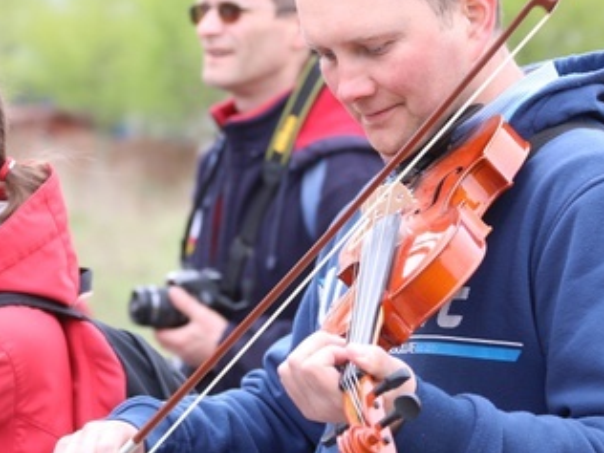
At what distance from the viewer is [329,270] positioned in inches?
114

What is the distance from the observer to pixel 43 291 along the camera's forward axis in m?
3.03

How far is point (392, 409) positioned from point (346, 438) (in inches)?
2.7

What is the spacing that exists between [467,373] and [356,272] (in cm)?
23

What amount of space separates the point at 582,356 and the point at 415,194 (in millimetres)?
417

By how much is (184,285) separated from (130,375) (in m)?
1.26

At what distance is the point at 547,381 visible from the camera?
233cm

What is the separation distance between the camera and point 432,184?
249 cm

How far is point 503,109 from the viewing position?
2.54 m

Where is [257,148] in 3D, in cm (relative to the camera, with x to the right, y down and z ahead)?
(-13, -23, 465)

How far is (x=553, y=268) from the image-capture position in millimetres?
2347

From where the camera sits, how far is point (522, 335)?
2401 millimetres

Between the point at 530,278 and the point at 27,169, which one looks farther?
the point at 27,169

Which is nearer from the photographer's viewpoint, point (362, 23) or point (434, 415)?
point (434, 415)

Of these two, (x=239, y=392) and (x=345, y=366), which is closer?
(x=345, y=366)

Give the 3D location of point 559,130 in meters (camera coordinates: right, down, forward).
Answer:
(0.39, -0.14, 2.48)

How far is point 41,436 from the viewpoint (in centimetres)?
294

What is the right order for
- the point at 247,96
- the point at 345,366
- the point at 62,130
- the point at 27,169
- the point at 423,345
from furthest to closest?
the point at 62,130, the point at 247,96, the point at 27,169, the point at 423,345, the point at 345,366

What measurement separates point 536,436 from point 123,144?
3649cm

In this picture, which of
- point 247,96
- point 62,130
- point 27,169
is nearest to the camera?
point 27,169

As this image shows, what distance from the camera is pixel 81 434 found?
2485 millimetres

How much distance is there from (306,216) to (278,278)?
0.60ft

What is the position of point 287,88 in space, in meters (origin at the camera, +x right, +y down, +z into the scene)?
(-0.04, -0.41, 4.83)
